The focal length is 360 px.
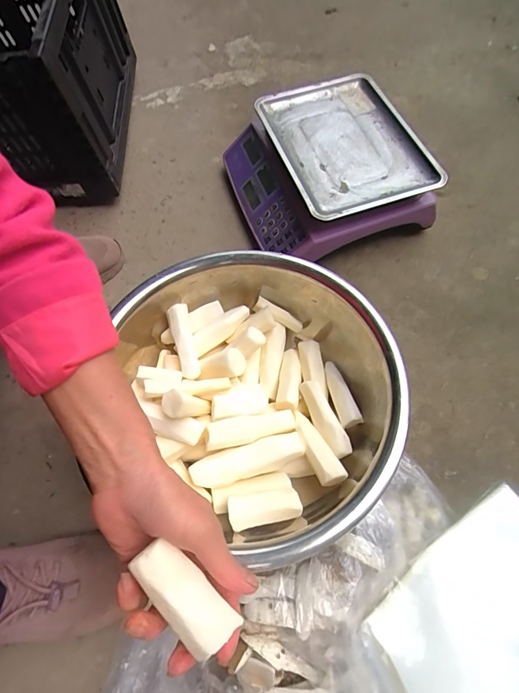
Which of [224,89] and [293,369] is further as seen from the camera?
[224,89]

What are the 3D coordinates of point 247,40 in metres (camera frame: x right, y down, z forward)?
(-0.025, -0.645, 0.766)

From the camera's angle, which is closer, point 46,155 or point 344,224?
point 344,224

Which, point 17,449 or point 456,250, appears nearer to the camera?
point 17,449

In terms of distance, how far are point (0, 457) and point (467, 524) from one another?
0.595 metres

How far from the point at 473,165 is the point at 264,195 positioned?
0.403 metres

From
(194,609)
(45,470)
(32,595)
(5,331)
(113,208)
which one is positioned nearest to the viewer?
(194,609)

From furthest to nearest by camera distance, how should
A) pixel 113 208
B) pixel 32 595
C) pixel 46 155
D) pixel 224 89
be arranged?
pixel 224 89
pixel 113 208
pixel 46 155
pixel 32 595

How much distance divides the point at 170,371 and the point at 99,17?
62.0cm

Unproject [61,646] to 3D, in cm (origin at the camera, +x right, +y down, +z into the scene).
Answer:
(-21.8, 33.1, 40.1)

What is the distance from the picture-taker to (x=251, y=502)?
1.264ft

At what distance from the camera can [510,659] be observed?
1.211 ft

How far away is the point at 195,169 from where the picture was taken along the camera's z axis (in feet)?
2.132

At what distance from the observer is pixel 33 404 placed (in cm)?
49.7

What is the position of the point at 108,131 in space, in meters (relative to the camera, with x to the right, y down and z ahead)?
(-0.249, -0.354, 0.600)

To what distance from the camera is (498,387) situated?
0.503m

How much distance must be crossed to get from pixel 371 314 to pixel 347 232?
15.6 cm

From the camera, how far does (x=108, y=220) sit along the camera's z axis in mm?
616

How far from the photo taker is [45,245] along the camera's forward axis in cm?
26.0

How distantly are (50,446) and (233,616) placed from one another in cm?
35.7

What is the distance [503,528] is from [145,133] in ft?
2.753

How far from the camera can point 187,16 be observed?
78.9 centimetres

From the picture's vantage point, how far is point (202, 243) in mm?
596
